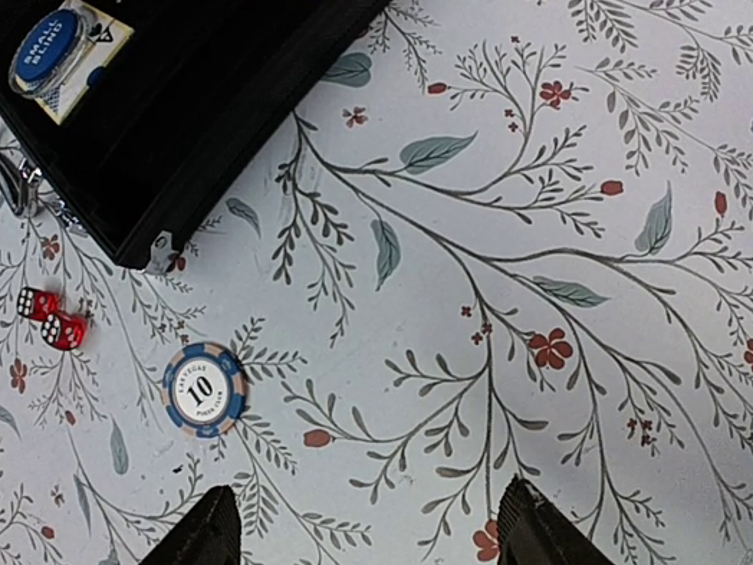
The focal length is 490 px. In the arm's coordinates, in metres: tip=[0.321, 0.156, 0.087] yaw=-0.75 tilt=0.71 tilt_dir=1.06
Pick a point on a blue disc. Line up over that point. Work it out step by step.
Blue disc: pixel (49, 49)
Spot straight below the gripper: (413, 453)
Offset right in the picture: about -0.185 m
Offset up in the picture: about 0.197 m
Picture right, in the arm's axes = (cos(yaw), sin(yaw)) = (cos(-0.75), sin(-0.75)) = (0.732, -0.682)
Picture up, in the arm's axes = (-sin(yaw), cos(yaw)) = (0.682, 0.732)
Move = offset right * picture right + offset up * picture up = -0.185 * (0.732, -0.682) + 0.197 * (0.682, 0.732) = (-0.001, 0.270) m
Goal = tip + move = (0.321, 0.156) + (-0.001, 0.270) = (0.320, 0.426) m
Distance to move = sqrt((-0.001)^2 + 0.270^2) = 0.270 m
Lined up to begin with (within 0.02 m)? 0.270 >= 0.02, so no
